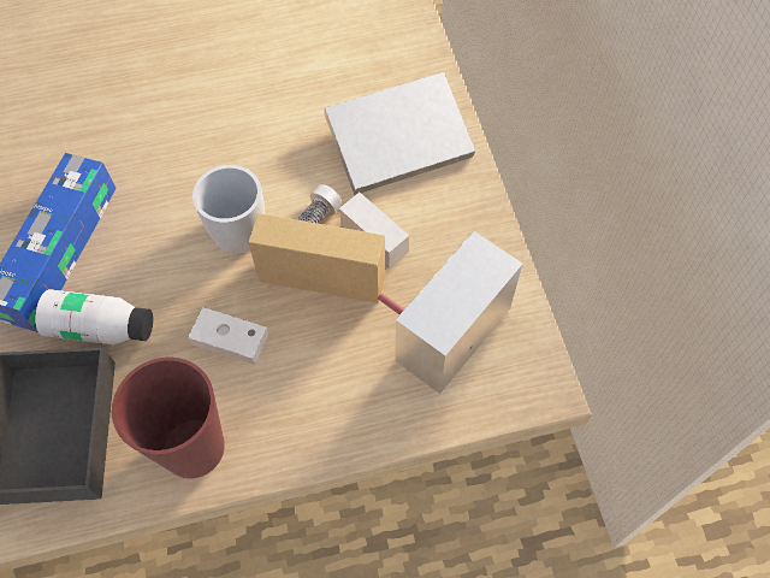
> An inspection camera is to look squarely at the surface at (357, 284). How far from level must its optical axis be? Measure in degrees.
0°
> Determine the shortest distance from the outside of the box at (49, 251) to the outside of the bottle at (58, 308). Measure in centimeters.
0.7cm
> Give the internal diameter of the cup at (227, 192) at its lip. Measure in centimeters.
5.7cm
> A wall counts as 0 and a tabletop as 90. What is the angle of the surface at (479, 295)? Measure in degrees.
90°
